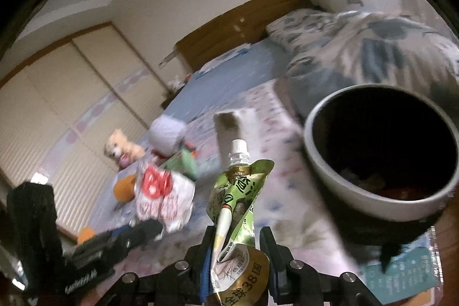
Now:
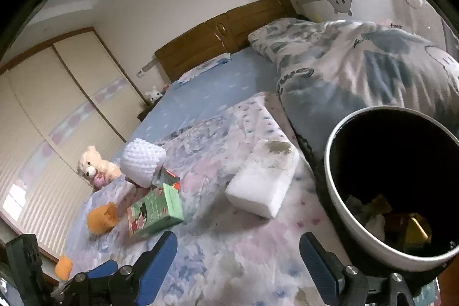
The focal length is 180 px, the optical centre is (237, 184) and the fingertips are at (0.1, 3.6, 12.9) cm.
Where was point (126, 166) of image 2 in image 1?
[152, 137]
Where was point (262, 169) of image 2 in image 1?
[261, 137]
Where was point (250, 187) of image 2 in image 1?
[250, 150]
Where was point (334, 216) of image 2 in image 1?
[311, 168]
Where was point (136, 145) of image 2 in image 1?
[162, 119]
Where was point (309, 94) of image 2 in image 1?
[309, 78]
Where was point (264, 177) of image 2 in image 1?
[261, 143]
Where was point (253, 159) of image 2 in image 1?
[256, 130]
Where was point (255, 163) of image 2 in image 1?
[257, 133]
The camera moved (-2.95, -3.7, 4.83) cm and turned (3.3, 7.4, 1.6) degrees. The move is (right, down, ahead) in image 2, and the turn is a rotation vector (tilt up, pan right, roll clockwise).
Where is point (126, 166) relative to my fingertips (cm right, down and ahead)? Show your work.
Same point in image 1: (152, 137)
Lens distortion: too large to triangulate
Depth ≈ 21.7 cm
Right of the camera ≈ -15.6 cm
Down from the camera ≈ -2.6 cm
From the fingertips = (right, down, depth) − fingertips = (-15.6, -2.6, 21.7) − (0.1, 3.6, 12.9) = (-15.7, -6.2, 8.8) cm
Between the fingers? no
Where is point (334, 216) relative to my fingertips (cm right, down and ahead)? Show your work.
Same point in image 1: (311, 168)
Lens distortion: too large to triangulate
Depth ≈ 13.9 cm
Right of the camera ≈ 8.4 cm
Down from the camera ≈ 2.8 cm
From the fingertips = (right, down, depth) − fingertips = (8.4, 2.8, 13.9) − (0.1, 3.6, 12.9) = (8.3, -0.8, 1.0) cm
Between the fingers? no
